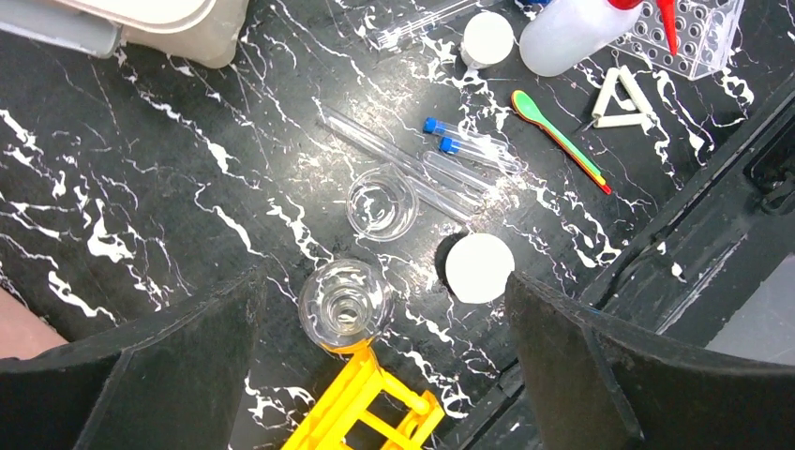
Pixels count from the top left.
What would you say the width of the white lid located at [478, 266] is? [inches] Just the number.
=> 2.6
Of the blue cap located at [445, 145] and the beige bin located at [161, 23], which is a longer way from the camera?
=> blue cap
